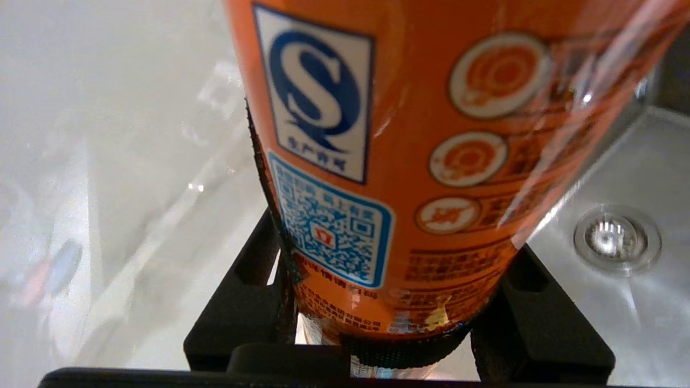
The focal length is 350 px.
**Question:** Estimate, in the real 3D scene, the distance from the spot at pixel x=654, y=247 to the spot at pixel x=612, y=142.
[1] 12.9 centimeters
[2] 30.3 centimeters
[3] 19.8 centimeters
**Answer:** [3]

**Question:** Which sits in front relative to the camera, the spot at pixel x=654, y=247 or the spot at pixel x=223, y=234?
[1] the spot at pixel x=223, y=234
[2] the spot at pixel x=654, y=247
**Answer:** [1]

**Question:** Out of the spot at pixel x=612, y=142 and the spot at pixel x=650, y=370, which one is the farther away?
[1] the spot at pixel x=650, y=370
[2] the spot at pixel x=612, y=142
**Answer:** [2]

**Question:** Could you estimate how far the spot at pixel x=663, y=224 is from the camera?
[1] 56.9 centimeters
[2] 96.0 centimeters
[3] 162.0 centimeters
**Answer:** [1]

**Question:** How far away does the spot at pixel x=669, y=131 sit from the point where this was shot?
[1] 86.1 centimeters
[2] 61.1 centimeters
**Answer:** [2]

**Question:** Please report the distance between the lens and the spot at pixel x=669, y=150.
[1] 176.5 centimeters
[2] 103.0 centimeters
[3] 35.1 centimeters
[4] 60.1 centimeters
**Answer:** [4]

